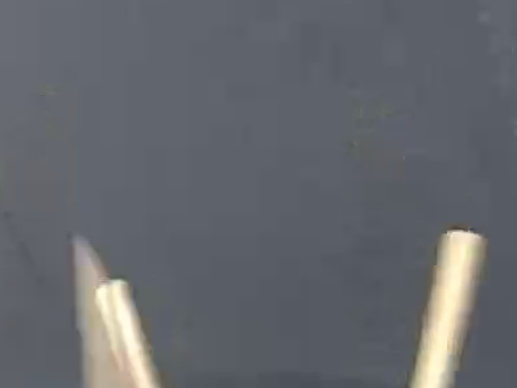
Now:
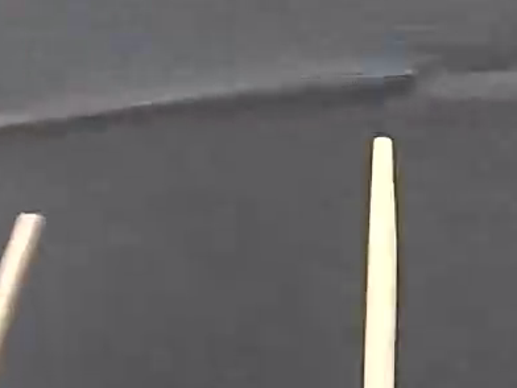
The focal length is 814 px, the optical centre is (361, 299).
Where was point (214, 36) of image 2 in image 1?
out of view
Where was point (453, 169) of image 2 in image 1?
out of view
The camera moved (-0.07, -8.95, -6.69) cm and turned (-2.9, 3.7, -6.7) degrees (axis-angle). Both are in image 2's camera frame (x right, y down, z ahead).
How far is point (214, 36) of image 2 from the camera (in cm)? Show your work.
In image 1: out of view, so can't triangulate
Depth ≈ 25.6 cm
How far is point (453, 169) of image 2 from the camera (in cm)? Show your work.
In image 1: out of view, so can't triangulate
Depth ≈ 25.7 cm
